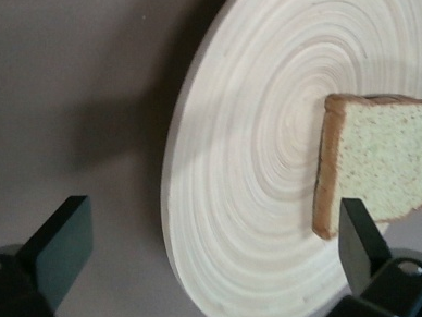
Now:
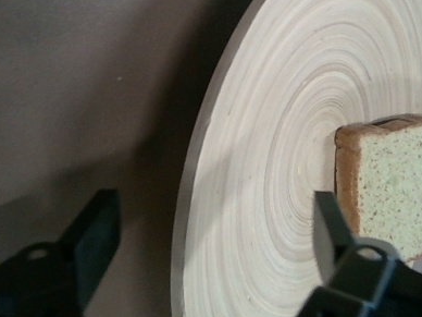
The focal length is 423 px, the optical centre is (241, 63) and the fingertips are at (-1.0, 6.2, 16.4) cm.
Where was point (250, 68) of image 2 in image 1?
[247, 23]
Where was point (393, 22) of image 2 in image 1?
[392, 8]
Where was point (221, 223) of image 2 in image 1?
[209, 151]
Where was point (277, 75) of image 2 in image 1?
[273, 36]
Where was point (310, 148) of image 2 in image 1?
[300, 106]
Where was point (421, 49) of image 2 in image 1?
[418, 37]
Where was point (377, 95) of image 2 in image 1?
[372, 72]
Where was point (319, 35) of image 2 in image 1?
[317, 8]
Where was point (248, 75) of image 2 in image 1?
[245, 28]
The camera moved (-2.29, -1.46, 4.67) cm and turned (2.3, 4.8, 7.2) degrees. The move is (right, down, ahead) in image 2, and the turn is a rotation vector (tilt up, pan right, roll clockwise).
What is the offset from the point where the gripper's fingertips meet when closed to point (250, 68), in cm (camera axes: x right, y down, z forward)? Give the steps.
In image 1: (247, 23)
Lens distortion: small
Without the rotation = (247, 23) rotated by (-2.3, -4.8, -7.2) degrees = (208, 42)
Shift in x = 208 - 250 = -42 px
Pixels from centre = 208 - 241 = -33 px
Depth = (focal length · move right - pixels from centre · move ahead) / shift = (423 · (-2.29) - (-33) · 4.67) / (-42) = (-968.67 - (-154.11)) / (-42) = -814.56 / (-42) = 19.4 cm
Right of the camera = (x - centre x) · depth / focal length = (250 - 241) · 19.4 / 423 = 0.4 cm
Down from the camera = (y - centre y) · depth / focal length = (68 - 63) · 19.4 / 423 = 0.2 cm
Offset = (right, down, depth) - fingertips = (0.4, 0.2, 19.4) - (-1.0, 6.2, 16.4) = (1.4, -6.0, 3.0) cm
Between the fingers? no
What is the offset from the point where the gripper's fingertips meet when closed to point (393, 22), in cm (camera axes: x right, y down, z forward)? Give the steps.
In image 1: (392, 8)
Lens distortion: small
Without the rotation = (392, 8) rotated by (-2.3, -4.8, -7.2) degrees = (346, 11)
Shift in x = 346 - 393 = -47 px
Pixels from centre = 346 - 241 = 105 px
Depth = (focal length · move right - pixels from centre · move ahead) / shift = (423 · (-2.29) - 105 · 4.67) / (-47) = (-968.67 - 490.35) / (-47) = -1459.02 / (-47) = 31.0 cm
Right of the camera = (x - centre x) · depth / focal length = (393 - 241) · 31.0 / 423 = 11.1 cm
Down from the camera = (y - centre y) · depth / focal length = (22 - 63) · 31.0 / 423 = -3.0 cm
Offset = (right, down, depth) - fingertips = (11.1, -3.0, 31.0) - (-1.0, 6.2, 16.4) = (12.1, -9.2, 14.6) cm
Between the fingers? no
